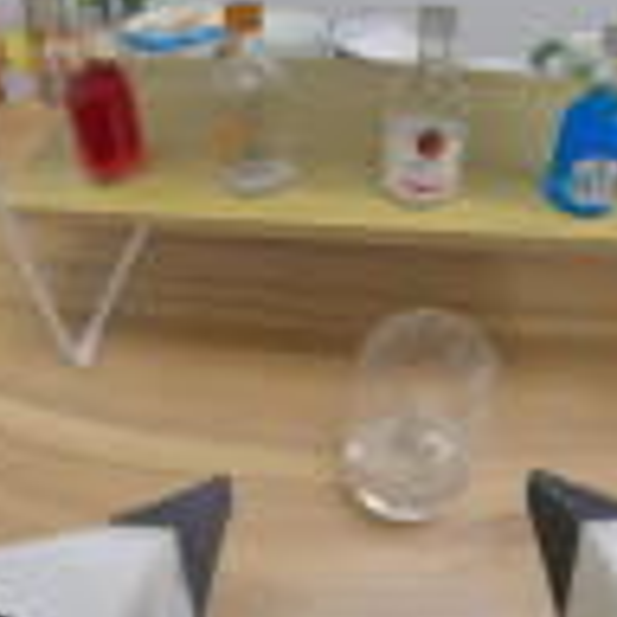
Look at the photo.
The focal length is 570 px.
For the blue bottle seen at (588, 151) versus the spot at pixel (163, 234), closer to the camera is the blue bottle seen at (588, 151).
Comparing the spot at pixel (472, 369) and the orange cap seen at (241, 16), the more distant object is the spot at pixel (472, 369).
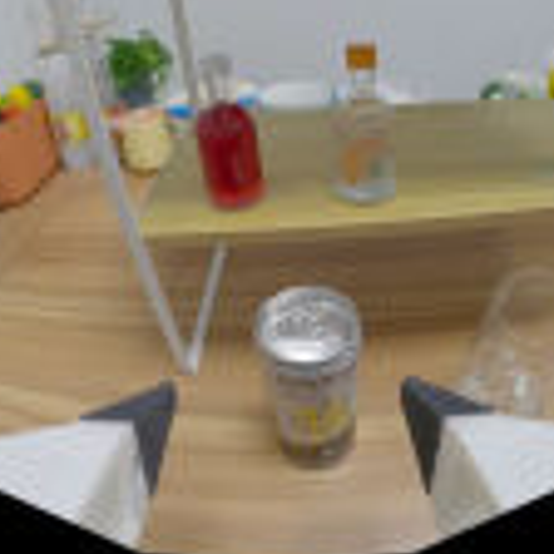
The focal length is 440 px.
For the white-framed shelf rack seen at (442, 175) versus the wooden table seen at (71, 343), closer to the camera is the white-framed shelf rack.
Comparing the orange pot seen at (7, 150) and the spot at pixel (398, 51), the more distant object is the spot at pixel (398, 51).
